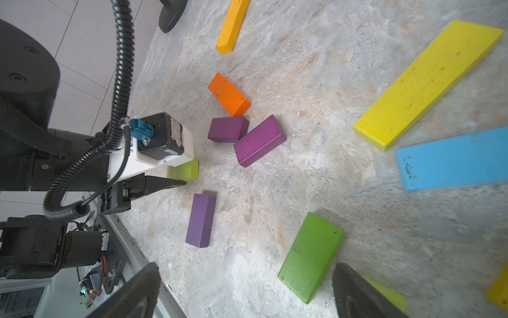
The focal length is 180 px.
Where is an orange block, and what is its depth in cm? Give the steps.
Position in the image: (231, 98)
Opposite edges: (220, 103), (235, 88)
Apparent span = sqrt((235 - 220)**2 + (103 - 88)**2) = 21 px
Real span ~ 3.0 cm
Distance from the camera = focal length * real span / apparent span = 180 * 3.0 / 21 = 25.7 cm
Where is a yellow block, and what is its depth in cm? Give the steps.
Position in the image: (434, 71)
Opposite edges: (411, 64), (444, 95)
Apparent span = sqrt((444 - 411)**2 + (95 - 64)**2) = 45 px
Real span ~ 3.1 cm
Distance from the camera = focal length * real span / apparent span = 180 * 3.1 / 45 = 12.4 cm
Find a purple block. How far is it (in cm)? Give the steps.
Position in the image: (265, 137)
Opposite edges: (237, 158), (280, 126)
Apparent span = sqrt((280 - 237)**2 + (158 - 126)**2) = 54 px
Real span ~ 6.2 cm
Distance from the camera = focal length * real span / apparent span = 180 * 6.2 / 54 = 20.7 cm
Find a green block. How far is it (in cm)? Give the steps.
Position in the image: (318, 240)
Opposite edges: (293, 291), (327, 221)
Apparent span = sqrt((327 - 293)**2 + (291 - 221)**2) = 78 px
Real span ~ 6.1 cm
Distance from the camera = focal length * real span / apparent span = 180 * 6.1 / 78 = 14.1 cm
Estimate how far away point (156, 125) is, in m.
0.156
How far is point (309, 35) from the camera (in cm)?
21.5
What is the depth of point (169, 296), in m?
0.252
